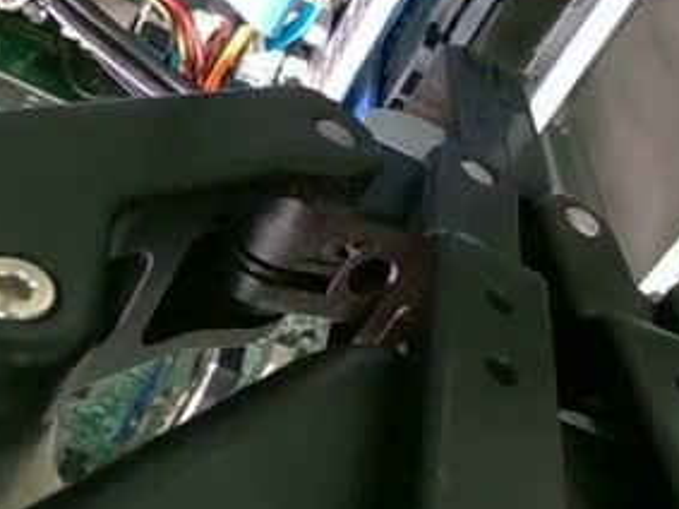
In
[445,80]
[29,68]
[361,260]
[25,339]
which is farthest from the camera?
[29,68]

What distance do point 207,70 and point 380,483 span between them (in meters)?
0.22

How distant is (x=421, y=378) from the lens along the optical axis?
3.23 inches

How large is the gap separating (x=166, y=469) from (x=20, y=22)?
294 mm

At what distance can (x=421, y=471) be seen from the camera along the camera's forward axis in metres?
0.07

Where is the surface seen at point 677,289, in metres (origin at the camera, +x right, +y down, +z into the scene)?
(0.045, 0.005, 0.123)

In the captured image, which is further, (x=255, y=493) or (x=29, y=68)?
(x=29, y=68)

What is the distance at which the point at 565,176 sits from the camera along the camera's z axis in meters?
0.31

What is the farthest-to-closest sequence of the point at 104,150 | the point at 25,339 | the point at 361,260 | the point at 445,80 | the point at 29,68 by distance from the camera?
the point at 29,68
the point at 445,80
the point at 361,260
the point at 104,150
the point at 25,339

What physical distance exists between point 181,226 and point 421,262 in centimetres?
2.5

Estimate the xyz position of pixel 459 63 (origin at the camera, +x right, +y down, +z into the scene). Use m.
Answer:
(0.020, -0.031, 0.152)

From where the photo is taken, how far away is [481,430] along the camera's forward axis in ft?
0.25

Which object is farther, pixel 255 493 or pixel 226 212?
pixel 226 212

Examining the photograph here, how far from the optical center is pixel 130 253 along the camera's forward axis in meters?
0.10

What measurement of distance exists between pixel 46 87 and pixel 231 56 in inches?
2.88

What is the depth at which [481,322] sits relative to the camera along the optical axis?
8.9cm

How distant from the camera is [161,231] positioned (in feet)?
0.32

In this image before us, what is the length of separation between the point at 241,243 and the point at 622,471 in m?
0.05

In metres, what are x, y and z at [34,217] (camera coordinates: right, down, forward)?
(-0.025, -0.003, 0.080)

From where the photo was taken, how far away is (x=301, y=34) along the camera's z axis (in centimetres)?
27.7

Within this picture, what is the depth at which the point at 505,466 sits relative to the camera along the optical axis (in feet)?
0.24

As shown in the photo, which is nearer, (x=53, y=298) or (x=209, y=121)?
(x=53, y=298)

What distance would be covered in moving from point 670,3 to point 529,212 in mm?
205
